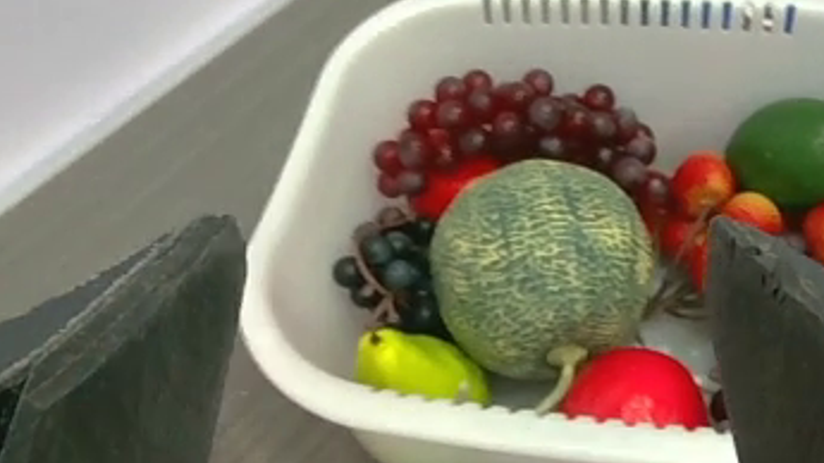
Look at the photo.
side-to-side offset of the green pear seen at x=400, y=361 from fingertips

0.042 m left

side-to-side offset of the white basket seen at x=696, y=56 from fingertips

0.124 m right

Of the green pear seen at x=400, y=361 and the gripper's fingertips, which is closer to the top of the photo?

the gripper's fingertips

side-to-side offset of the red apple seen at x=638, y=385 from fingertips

0.074 m right

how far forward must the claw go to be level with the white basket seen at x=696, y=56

approximately 0.300 m

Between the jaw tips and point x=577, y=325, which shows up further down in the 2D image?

point x=577, y=325

